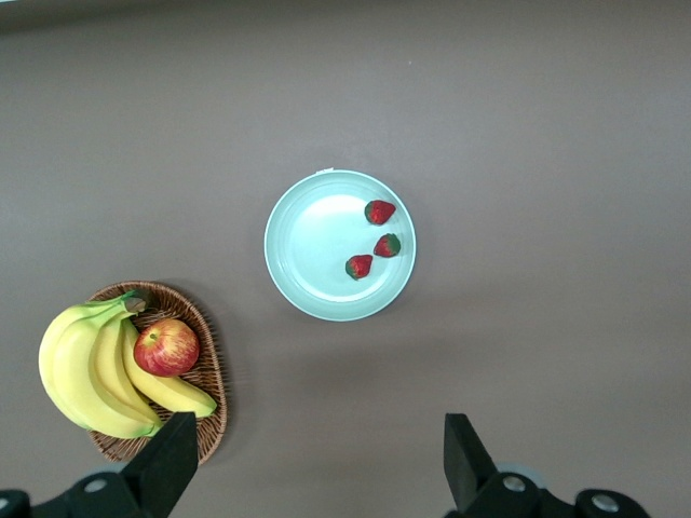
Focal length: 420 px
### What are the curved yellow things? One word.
Bananas

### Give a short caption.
Fruit on a grey surface

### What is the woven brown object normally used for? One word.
Storage

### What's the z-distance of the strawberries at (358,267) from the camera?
54.5 cm

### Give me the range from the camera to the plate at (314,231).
56.4 cm

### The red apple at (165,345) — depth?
51.5 cm

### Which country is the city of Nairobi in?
Kenya

